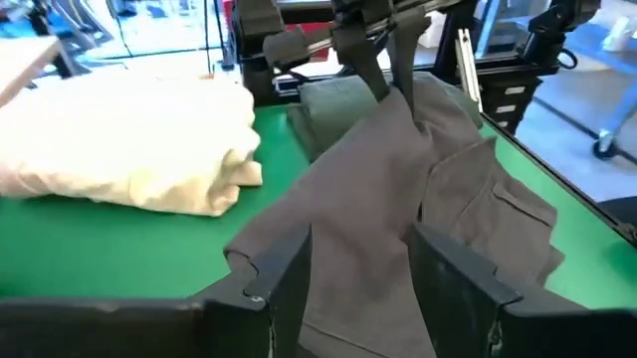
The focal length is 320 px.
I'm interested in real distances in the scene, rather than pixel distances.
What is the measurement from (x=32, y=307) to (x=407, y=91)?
0.902 feet

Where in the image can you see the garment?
[399, 199]

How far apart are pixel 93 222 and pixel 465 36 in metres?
0.65

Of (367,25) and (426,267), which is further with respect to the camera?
(367,25)

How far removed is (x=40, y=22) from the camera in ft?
5.53

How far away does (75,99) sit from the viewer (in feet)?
1.33

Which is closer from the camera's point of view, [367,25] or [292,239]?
[292,239]

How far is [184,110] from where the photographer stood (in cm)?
42.6

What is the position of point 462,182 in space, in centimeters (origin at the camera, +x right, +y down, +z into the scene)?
(13.1, 0.1, 29.8)

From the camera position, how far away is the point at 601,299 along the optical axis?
1.003 feet

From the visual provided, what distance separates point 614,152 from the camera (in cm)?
162.8

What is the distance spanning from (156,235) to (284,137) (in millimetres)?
236

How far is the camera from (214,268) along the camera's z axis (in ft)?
1.09

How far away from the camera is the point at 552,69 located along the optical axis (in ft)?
2.21

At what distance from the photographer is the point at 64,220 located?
1.242 ft

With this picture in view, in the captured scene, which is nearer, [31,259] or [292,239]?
[292,239]

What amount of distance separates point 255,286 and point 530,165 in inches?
20.17

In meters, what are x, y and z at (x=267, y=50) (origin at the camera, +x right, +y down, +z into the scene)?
(-0.044, -0.106, 0.259)
